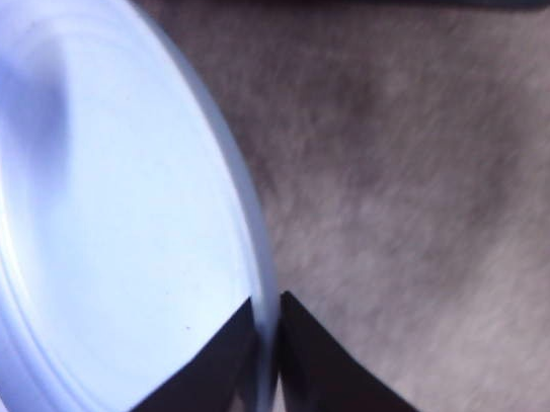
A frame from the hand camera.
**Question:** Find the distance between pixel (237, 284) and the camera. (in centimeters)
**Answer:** Roughly 13.1 cm from the viewpoint.

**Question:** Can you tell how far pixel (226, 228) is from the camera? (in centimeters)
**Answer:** Somewhere near 12.9 cm.

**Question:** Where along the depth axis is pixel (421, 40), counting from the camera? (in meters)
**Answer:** The camera is 0.187 m from pixel (421, 40).

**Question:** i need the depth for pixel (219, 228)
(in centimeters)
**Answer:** The depth is 13.1 cm.

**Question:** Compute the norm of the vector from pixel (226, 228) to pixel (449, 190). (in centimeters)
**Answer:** Estimated: 10.0 cm.

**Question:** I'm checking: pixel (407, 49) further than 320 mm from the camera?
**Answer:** No.

